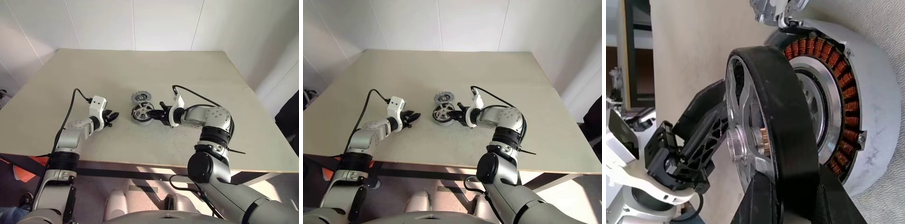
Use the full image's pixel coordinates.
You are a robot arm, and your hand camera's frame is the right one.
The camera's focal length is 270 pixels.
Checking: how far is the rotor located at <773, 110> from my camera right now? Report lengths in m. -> It's 0.076 m away.
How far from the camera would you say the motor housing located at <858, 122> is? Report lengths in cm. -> 10.9 cm.
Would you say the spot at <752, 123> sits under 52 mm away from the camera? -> No
